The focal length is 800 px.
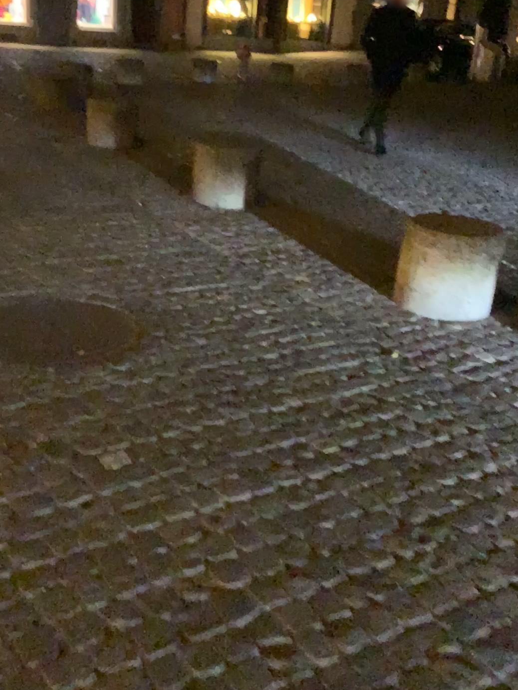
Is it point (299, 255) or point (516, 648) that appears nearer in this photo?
point (516, 648)

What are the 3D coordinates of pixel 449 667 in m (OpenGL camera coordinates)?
(0.43, -0.73, -1.86)

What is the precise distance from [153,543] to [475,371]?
1810 millimetres

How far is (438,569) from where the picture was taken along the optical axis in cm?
218

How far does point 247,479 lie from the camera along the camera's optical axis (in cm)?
248

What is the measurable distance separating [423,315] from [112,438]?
1.92 meters

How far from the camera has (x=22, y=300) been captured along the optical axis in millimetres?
3618

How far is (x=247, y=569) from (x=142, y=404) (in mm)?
916

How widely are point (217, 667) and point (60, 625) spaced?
37 centimetres

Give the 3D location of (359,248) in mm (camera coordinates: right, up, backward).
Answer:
(617, 596, -4876)

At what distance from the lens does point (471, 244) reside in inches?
151

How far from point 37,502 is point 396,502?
3.48 ft

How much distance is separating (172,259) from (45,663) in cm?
291

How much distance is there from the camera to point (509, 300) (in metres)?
4.26

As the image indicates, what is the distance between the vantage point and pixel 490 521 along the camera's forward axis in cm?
243

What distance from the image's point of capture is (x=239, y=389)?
9.94ft

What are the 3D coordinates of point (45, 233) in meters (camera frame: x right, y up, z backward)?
(-1.25, 0.66, -4.62)

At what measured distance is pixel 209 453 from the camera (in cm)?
260

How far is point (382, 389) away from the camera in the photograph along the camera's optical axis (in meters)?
3.17
